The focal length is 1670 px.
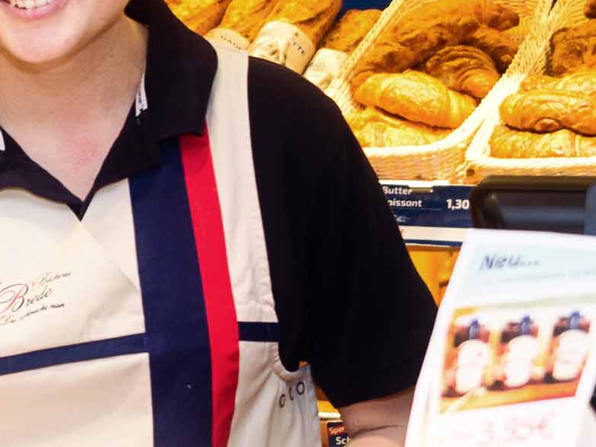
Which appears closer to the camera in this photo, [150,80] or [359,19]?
[150,80]

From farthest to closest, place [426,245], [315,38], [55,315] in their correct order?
[315,38] → [426,245] → [55,315]

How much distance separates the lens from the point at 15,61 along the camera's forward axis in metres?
1.92

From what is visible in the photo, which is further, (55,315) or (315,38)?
(315,38)

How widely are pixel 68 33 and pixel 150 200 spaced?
215 millimetres

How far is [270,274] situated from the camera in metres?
1.90

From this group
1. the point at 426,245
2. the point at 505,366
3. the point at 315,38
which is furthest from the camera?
the point at 315,38

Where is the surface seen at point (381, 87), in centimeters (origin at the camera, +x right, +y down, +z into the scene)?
(14, -23, 291)

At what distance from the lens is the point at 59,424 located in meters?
1.84

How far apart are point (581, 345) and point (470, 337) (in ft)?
0.24

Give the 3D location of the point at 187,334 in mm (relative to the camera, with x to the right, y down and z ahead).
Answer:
(-123, 124, 1860)

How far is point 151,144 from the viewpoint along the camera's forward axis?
1.88 meters

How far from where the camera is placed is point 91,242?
1.86 metres

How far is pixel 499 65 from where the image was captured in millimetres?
3073

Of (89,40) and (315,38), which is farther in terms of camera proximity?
(315,38)

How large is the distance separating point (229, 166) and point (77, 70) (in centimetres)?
21

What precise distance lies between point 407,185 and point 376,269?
81cm

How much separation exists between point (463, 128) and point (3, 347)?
1164mm

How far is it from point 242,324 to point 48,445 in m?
0.26

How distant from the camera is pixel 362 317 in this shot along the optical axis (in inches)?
74.8

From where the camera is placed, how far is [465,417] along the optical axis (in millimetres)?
1116

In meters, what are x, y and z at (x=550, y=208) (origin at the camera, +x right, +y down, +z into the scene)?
(0.21, -0.01, 1.45)

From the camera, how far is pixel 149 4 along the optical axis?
2.02 metres
